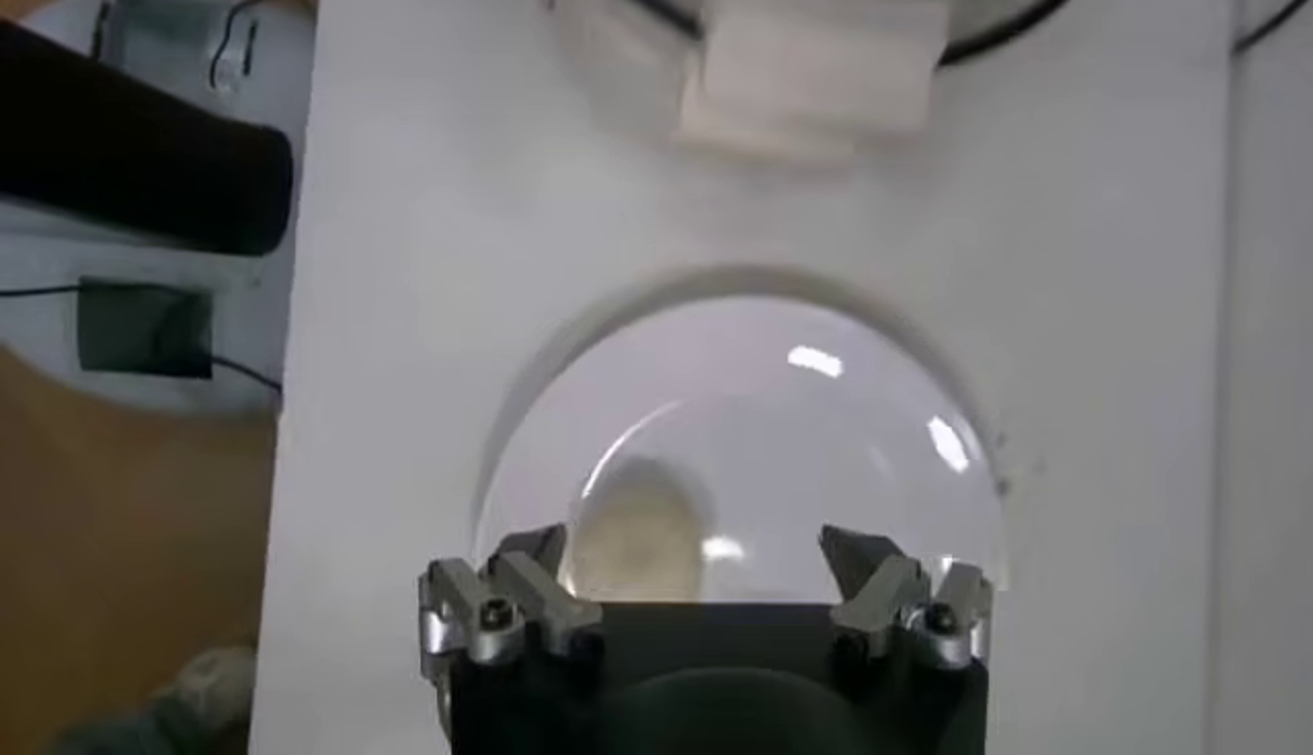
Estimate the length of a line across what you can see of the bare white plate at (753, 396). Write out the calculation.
Actual size ~ 26.3 cm
Opposite edges: (505, 448), (979, 448)
Apparent size = 979 - 505 = 474 px
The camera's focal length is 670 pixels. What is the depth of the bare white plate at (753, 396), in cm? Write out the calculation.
Depth = focal length * actual size / apparent size = 670 * 26.3 / 474 = 37.2 cm
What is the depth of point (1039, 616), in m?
0.38
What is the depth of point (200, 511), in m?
1.09
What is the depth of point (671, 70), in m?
0.37
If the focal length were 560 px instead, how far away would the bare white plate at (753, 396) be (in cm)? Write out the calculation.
Depth = focal length * actual size / apparent size = 560 * 26.3 / 474 = 31.1 cm
